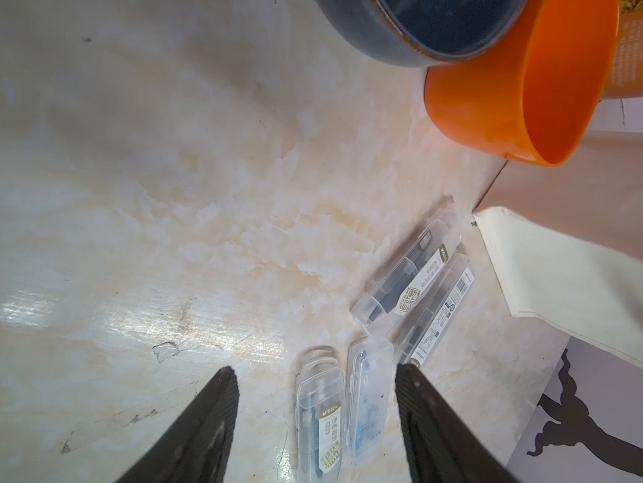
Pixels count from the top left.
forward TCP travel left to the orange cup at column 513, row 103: 101 mm
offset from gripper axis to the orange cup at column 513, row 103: 110 mm to the right, then 80 mm up
